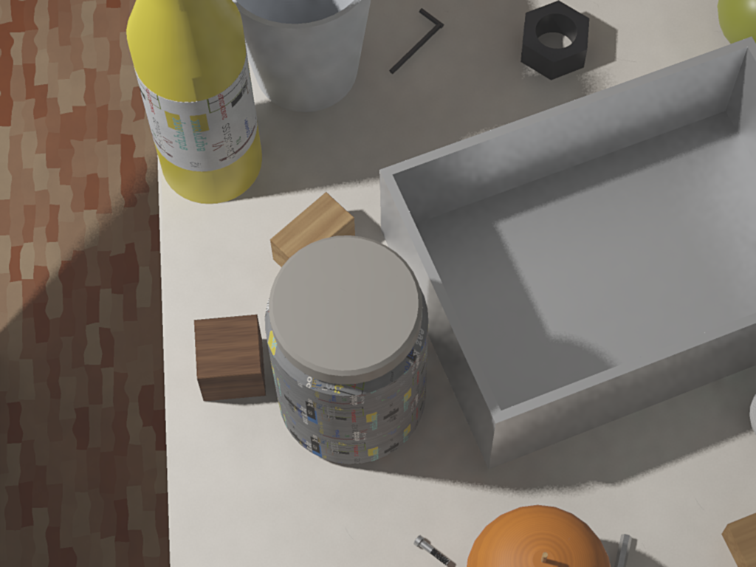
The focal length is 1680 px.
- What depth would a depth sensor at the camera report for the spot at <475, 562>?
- Depth: 0.839 m.
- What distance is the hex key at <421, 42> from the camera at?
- It's roughly 1.024 m from the lens.
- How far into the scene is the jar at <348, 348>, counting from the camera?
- Looks like 0.805 m.
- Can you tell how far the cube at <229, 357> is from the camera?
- Its depth is about 0.905 m.
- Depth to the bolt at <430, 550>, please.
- I'd say 0.889 m.
